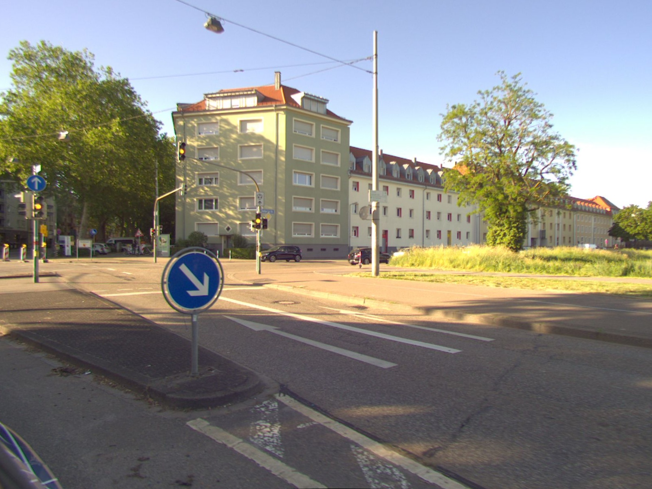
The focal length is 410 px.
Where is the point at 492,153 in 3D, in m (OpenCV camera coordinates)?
(13.10, -6.96, 31.53)

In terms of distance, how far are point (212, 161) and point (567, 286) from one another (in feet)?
142

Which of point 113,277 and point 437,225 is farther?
point 437,225

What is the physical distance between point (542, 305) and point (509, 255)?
21.0m

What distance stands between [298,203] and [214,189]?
10002mm

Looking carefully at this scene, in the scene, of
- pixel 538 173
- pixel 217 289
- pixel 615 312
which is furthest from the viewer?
pixel 538 173

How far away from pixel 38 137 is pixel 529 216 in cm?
4740

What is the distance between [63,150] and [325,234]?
93.8 ft

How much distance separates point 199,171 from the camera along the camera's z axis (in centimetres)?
4896

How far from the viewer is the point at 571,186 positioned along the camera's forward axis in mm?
32865

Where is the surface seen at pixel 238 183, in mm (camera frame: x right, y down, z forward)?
(-10072, -6821, 47265)

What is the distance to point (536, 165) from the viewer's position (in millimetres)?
34362

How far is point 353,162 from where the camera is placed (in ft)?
177

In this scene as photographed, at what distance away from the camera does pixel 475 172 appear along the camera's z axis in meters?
35.8

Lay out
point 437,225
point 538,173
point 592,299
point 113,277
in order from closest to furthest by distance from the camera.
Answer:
point 592,299, point 113,277, point 538,173, point 437,225

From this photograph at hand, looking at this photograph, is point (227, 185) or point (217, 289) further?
point (227, 185)

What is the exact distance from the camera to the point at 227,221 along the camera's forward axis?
157ft

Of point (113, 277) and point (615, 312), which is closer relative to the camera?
point (615, 312)

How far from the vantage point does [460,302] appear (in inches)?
365

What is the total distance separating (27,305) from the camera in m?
7.34

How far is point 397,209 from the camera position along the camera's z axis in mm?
58779

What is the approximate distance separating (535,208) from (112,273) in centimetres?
3123

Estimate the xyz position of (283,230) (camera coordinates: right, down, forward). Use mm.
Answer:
(-4765, -1576, 45803)
